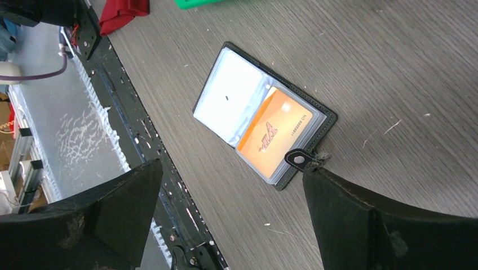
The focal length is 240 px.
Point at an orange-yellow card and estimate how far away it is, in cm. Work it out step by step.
Location: (281, 119)
Endpoints: (250, 162), (293, 100)
Span in the image = sqrt((293 - 250)^2 + (162 - 100)^2) = 75 px
Physical span: about 8.4 cm
Depth = focal length * physical span / span in the image = 240 * 8.4 / 75 = 26.9 cm
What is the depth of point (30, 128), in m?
0.740
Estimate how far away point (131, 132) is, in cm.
43.0
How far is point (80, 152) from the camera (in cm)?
55.7
